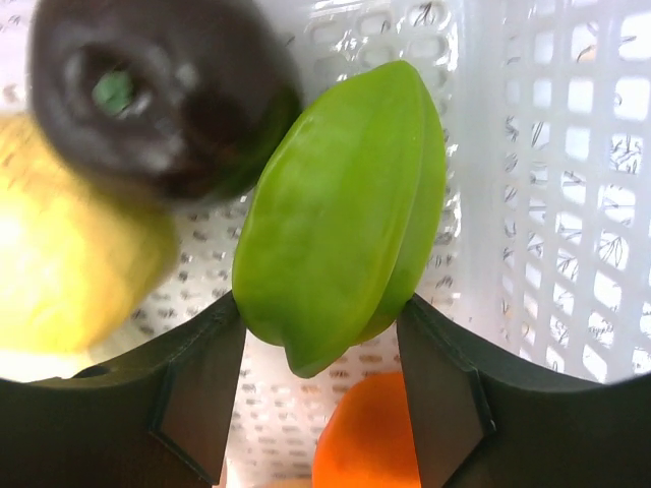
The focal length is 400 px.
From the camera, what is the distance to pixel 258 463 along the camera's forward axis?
23.0cm

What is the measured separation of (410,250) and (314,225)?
2.7cm

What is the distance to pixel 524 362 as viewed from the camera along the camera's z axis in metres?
0.082

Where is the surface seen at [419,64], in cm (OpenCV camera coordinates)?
(3.1, -6.1, 13.2)

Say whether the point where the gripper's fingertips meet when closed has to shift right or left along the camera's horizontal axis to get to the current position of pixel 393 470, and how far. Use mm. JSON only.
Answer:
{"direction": "right", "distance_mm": 24}

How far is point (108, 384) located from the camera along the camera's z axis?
0.060 m

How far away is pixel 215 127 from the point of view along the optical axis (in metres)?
0.088

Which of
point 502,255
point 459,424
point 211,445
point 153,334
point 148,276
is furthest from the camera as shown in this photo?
point 153,334

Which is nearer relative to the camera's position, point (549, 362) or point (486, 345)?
point (486, 345)

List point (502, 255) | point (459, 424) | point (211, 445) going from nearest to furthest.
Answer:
point (459, 424) < point (211, 445) < point (502, 255)

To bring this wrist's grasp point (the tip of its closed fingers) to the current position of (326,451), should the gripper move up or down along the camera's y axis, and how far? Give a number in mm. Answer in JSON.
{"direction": "down", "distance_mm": 59}

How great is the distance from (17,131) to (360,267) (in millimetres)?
94

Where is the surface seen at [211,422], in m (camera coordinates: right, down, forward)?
(-0.029, 0.044, 0.101)

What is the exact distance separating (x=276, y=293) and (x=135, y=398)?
0.052 metres

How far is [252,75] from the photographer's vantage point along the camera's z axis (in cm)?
8.8

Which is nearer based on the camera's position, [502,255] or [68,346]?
[68,346]

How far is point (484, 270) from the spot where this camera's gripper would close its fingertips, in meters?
0.064

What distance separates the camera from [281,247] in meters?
0.104

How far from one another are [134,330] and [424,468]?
15.4cm

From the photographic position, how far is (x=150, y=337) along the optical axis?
202mm

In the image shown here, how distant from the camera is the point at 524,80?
119mm

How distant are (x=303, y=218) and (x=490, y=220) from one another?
84mm

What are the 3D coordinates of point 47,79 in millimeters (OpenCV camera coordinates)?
(-59, -36, 84)

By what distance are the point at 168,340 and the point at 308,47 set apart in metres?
0.102

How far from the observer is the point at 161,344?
93mm

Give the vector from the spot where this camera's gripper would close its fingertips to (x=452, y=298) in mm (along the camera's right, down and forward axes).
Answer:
(53, 1, 15)
